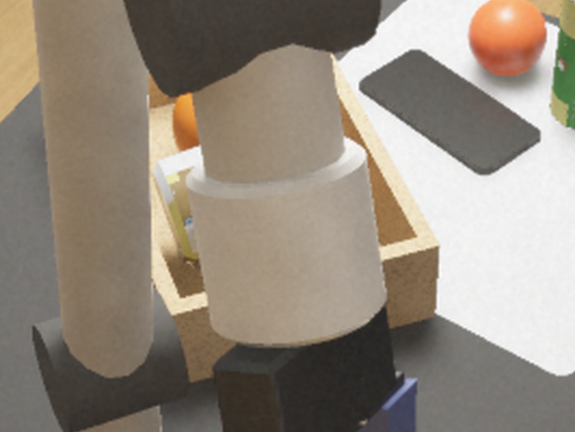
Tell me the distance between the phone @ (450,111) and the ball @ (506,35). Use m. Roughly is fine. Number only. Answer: 0.08
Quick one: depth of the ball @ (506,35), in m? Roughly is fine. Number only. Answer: 1.49
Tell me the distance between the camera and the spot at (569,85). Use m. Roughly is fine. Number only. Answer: 1.46
